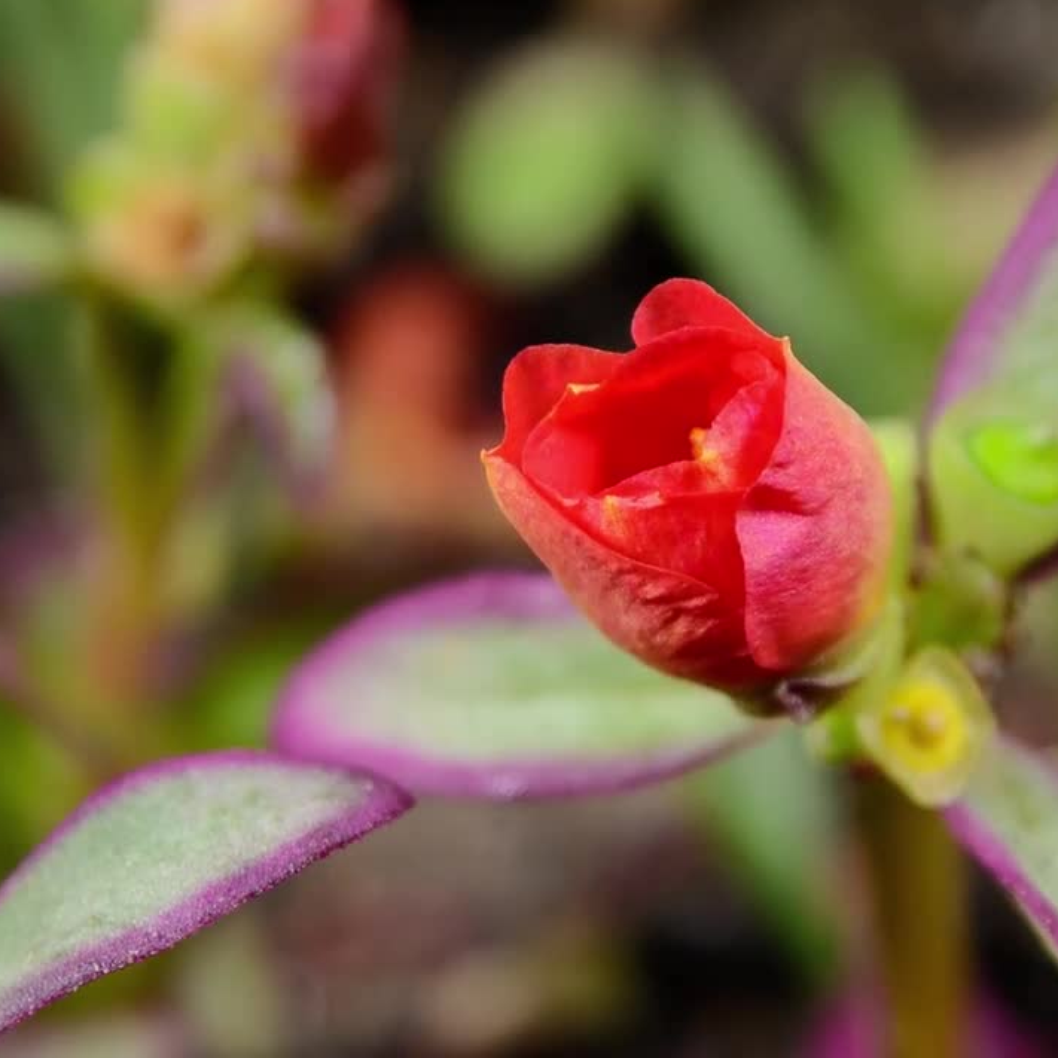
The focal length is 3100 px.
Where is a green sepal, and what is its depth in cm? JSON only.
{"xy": [1017, 476], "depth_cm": 9.1}
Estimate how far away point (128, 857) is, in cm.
8.8
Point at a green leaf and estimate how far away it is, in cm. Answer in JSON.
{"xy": [136, 883], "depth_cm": 8.7}
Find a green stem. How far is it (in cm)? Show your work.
Pixel: (136, 494)
Opposite edges: (119, 314), (124, 712)
Span in pixels = sqrt((124 - 119)^2 + (712 - 314)^2) = 398 px
Physical span: about 1.6 cm
Distance from the camera = focal length * physical span / span in pixels = 3100 * 1.6 / 398 = 12.5 cm
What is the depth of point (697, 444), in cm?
8.0
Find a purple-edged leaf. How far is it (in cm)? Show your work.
Pixel: (499, 698)
Opposite edges: (289, 683), (762, 725)
Span in pixels = sqrt((762 - 289)^2 + (725 - 683)^2) = 475 px
Physical span: about 1.5 cm
Distance from the camera = focal length * physical span / span in pixels = 3100 * 1.5 / 475 = 9.8 cm
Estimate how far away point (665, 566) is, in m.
0.081
